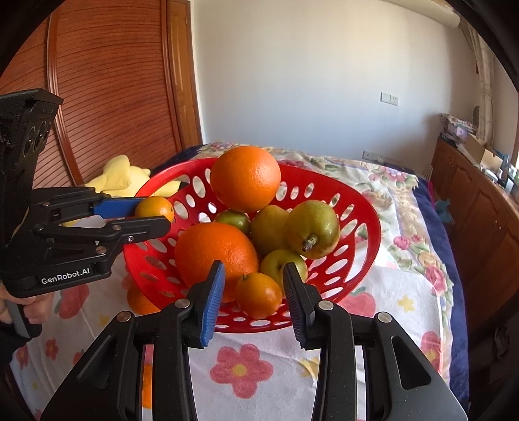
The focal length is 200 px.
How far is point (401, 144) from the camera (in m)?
1.42
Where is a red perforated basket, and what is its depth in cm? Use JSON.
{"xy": [150, 260], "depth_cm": 17.1}
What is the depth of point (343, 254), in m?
0.17
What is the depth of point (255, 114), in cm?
183.4
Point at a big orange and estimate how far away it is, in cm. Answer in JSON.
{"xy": [246, 176], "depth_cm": 20.7}
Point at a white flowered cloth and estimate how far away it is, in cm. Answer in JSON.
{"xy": [251, 376], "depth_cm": 13.7}
